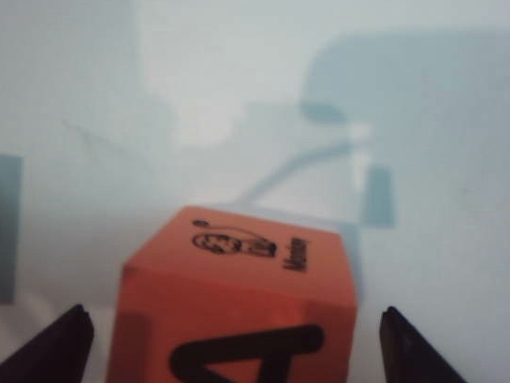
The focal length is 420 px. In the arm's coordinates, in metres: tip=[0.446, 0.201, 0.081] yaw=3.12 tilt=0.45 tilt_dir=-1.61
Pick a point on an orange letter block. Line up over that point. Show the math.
Orange letter block: at (239, 309)
Spot straight below the gripper: (236, 322)
Gap right in the picture: about 0.001 m
Gap up in the picture: about 0.009 m
Picture right, in the arm's axes = (cos(yaw), sin(yaw)) = (cos(3.12), sin(3.12)) = (-1.000, 0.022)
Picture up, in the arm's axes = (-sin(yaw), cos(yaw)) = (-0.022, -1.000)
Move = gap right * picture right + gap up * picture up = 0.001 * (-1.000, 0.022) + 0.009 * (-0.022, -1.000) = (-0.001, -0.009) m
Goal = tip + move = (0.446, 0.201) + (-0.001, -0.009) = (0.445, 0.192) m
Length of the move = sqrt((-0.001)^2 + (-0.009)^2) = 0.009 m
Lined up to begin with (within 0.02 m)? 0.009 < 0.02, so yes
